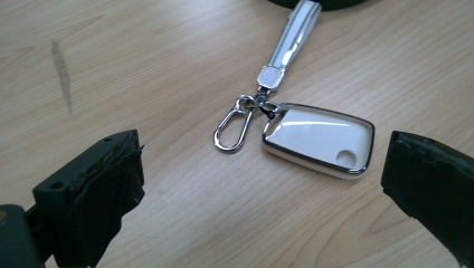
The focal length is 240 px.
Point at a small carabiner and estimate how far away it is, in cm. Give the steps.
Position in the image: (243, 109)
Opposite edges: (222, 150), (250, 95)
Span in the image = sqrt((250 - 222)^2 + (150 - 95)^2) = 62 px
True span: about 4.5 cm
Depth = focal length * true span / span in the image = 240 * 4.5 / 62 = 17.4 cm
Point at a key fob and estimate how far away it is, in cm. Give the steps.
Position in the image: (321, 137)
Opposite edges: (269, 122), (370, 154)
Span in the image = sqrt((370 - 269)^2 + (154 - 122)^2) = 106 px
True span: about 6.5 cm
Depth = focal length * true span / span in the image = 240 * 6.5 / 106 = 14.7 cm
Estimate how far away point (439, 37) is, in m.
0.193
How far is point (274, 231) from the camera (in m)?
0.147
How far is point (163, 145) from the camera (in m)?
0.175
